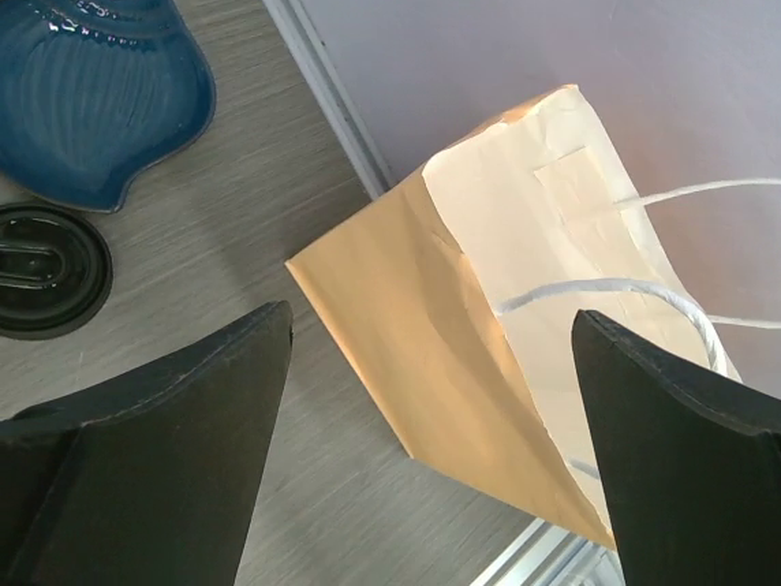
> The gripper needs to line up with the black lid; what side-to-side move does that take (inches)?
left by 9.8
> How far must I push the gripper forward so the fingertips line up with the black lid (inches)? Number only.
5.4
